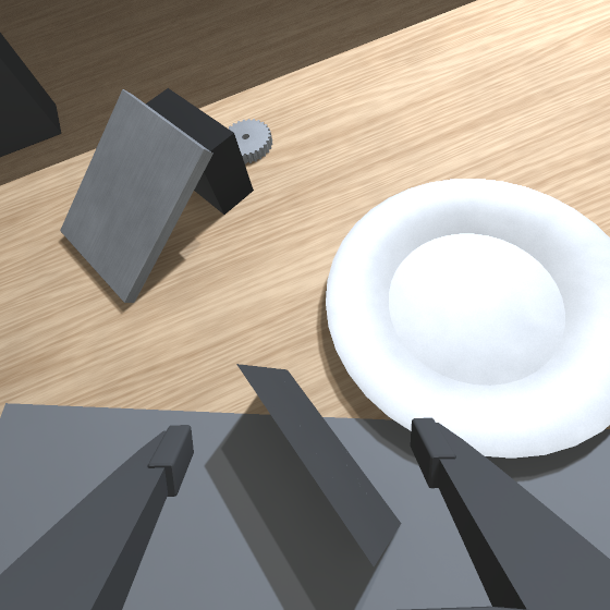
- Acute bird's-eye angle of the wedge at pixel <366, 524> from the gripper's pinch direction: 56°
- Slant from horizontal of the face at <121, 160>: 31°
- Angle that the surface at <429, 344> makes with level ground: 0°
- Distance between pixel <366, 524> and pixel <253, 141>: 302 mm
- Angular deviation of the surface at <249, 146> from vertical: 89°
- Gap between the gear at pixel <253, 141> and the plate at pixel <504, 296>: 117 mm
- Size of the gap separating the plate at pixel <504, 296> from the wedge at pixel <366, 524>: 30 mm
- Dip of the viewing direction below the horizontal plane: 63°
